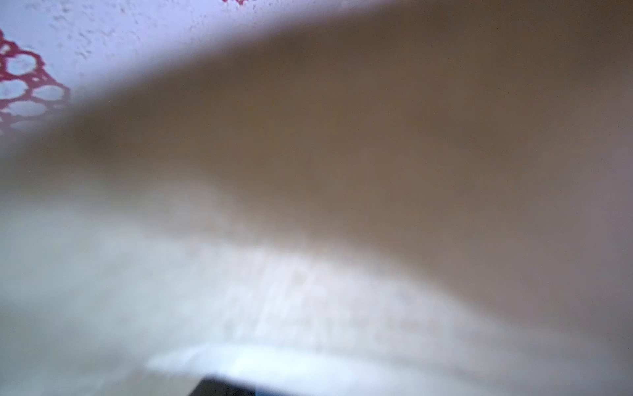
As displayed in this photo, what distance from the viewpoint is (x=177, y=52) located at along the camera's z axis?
0.31m

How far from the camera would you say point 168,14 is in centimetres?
29.1

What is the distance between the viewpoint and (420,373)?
10.6 cm

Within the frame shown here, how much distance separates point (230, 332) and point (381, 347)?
0.371 ft

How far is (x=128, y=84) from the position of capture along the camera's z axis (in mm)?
289

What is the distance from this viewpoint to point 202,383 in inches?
2.38

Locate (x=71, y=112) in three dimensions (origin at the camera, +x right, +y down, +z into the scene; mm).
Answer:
(-300, -94, 272)

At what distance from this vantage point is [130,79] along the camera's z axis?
292 millimetres

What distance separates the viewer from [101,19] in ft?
0.84

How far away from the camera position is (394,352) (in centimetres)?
6.9

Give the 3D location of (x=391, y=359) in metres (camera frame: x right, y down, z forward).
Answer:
(0.023, 0.046, 0.066)

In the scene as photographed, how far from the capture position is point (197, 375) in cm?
14.1

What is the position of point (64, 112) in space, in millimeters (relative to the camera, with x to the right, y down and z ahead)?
(-306, -93, 271)
